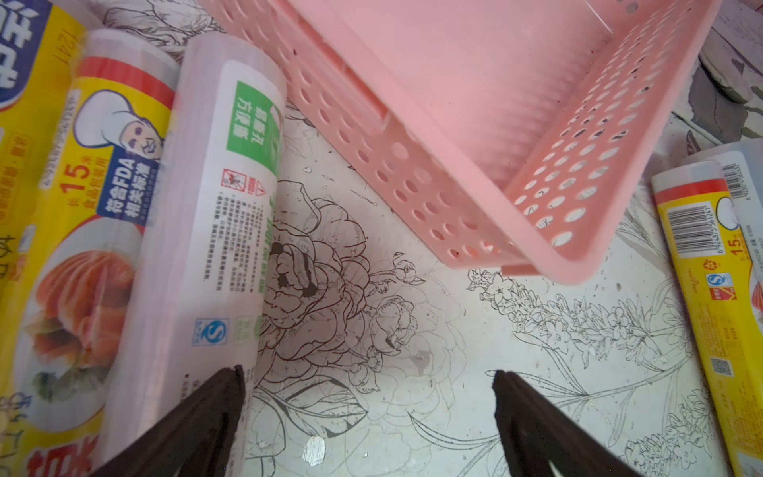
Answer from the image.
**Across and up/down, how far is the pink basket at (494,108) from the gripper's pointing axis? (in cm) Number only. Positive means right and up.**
+9.6, +7.6

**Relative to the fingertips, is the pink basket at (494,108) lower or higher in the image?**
higher

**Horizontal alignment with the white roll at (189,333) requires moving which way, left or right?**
left

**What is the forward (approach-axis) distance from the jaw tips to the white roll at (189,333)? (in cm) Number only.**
0.7

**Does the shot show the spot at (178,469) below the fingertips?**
yes

